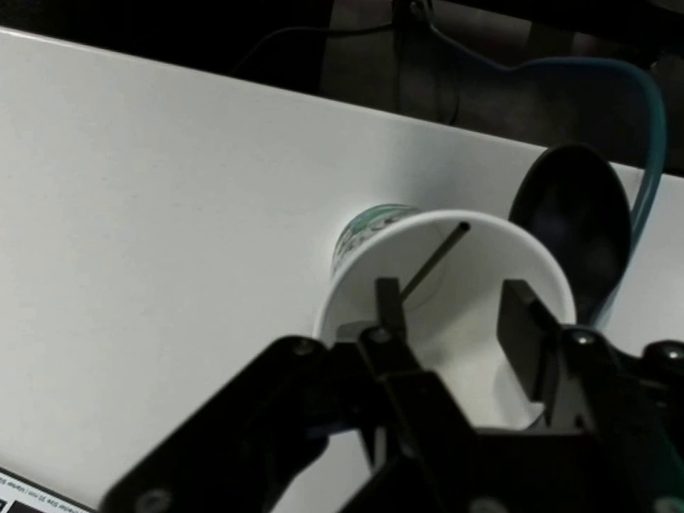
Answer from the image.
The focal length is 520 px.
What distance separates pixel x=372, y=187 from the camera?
Approx. 26.9 cm.
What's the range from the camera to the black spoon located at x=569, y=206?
Approx. 23.7 cm.
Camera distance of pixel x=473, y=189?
Approx. 27.5 cm.
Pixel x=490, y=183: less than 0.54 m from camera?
Yes.
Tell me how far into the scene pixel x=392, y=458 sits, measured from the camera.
Approx. 9.0 cm.
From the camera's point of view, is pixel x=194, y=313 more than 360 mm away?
No.
